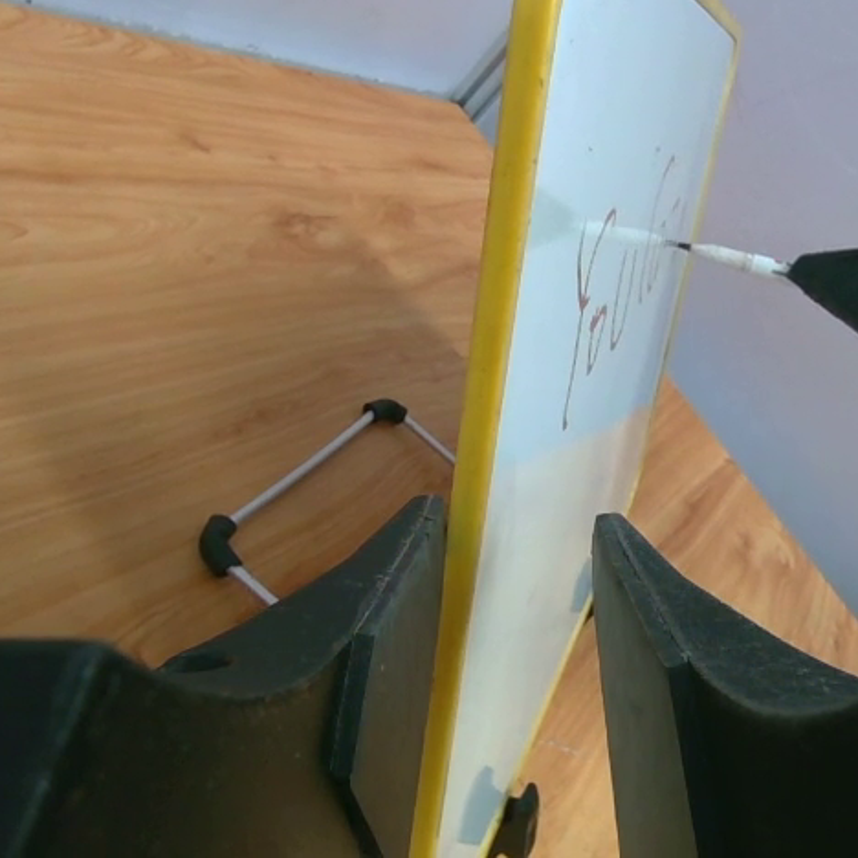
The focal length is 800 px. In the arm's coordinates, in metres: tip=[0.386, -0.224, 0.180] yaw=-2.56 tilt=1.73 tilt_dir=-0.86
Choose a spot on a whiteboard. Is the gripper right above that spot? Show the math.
Whiteboard: pixel (624, 43)
Spot straight below the gripper: (499, 535)
Gap right in the picture ≈ -0.030 m (measured in the arm's xy plane; from this camera angle, the point appears right of the landing spot)
Gap up in the picture ≈ 0.058 m
Picture right, in the arm's axes = (cos(yaw), sin(yaw)) = (cos(-2.56), sin(-2.56)) = (-0.836, -0.549)
Picture up, in the arm's axes = (-sin(yaw), cos(yaw)) = (0.549, -0.836)
Move = gap right × picture right + gap up × picture up = -0.030 × (-0.836, -0.549) + 0.058 × (0.549, -0.836) = (0.057, -0.032) m
New position = tip + move = (0.386, -0.224) + (0.057, -0.032) = (0.443, -0.256) m
Distance to move = √(0.057² + (-0.032)²) = 0.065 m
Lined up (within 0.02 m)? 0.065 ≥ 0.02, so no
